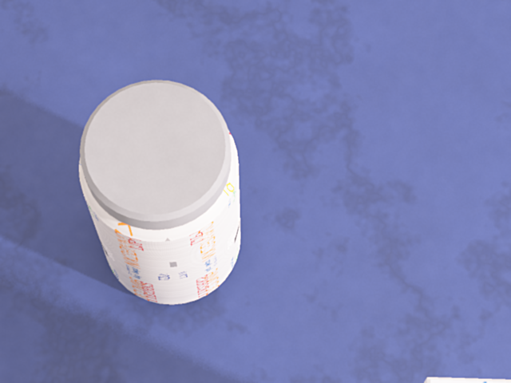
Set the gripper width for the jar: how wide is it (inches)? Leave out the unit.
2.4
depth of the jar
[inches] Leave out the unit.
20.3
